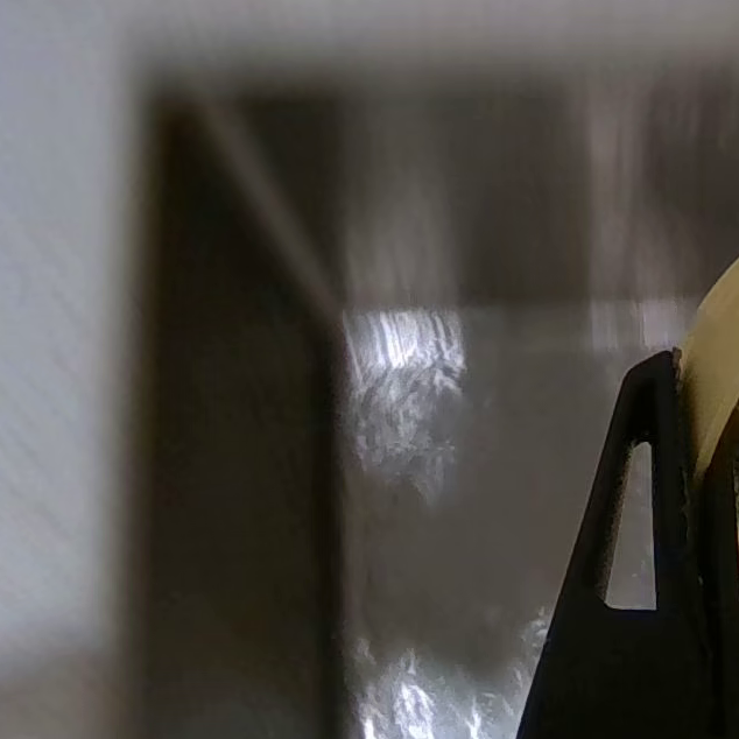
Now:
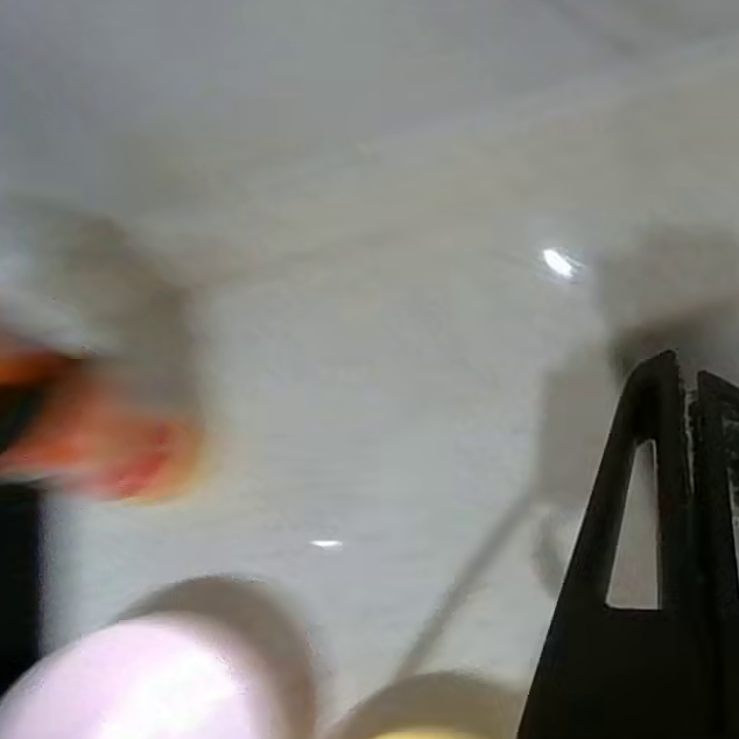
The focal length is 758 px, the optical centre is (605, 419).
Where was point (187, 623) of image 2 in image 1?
out of view
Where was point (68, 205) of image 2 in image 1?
out of view
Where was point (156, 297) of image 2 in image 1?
out of view
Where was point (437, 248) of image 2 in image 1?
out of view
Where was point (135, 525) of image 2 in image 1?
out of view
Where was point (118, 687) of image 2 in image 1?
out of view
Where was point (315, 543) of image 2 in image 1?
out of view
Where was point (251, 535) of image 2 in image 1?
out of view
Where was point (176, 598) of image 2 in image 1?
out of view
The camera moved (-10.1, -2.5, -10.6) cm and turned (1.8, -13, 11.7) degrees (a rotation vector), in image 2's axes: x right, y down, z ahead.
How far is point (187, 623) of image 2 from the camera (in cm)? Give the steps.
Match in image 1: out of view, so can't triangulate
Depth by eye ≈ 34.0 cm
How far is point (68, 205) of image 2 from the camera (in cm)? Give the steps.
Match in image 1: out of view, so can't triangulate
Depth by eye ≈ 41.2 cm
